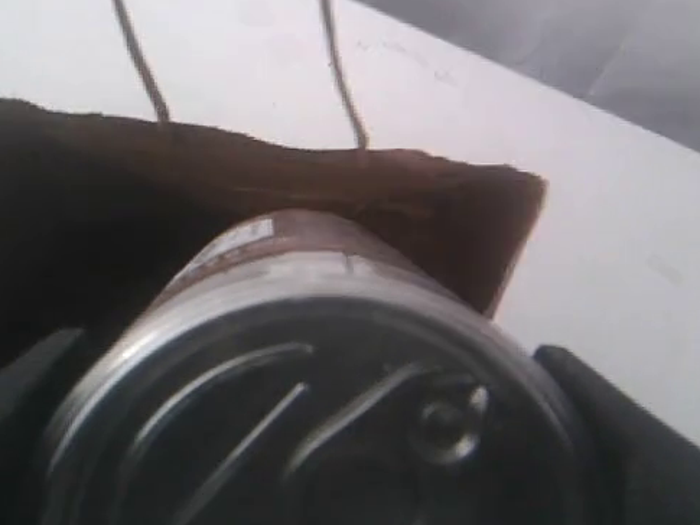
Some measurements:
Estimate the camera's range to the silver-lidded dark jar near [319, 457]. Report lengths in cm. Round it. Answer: 9 centimeters from the camera.
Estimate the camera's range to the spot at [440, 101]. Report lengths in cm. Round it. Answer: 57 centimeters from the camera.
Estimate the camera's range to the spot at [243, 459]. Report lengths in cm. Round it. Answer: 9 centimeters from the camera.
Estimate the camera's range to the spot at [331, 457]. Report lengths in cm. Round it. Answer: 9 centimeters from the camera.
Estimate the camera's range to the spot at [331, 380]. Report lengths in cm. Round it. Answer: 9 centimeters from the camera.
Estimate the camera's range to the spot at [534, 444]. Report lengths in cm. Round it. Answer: 9 centimeters from the camera.
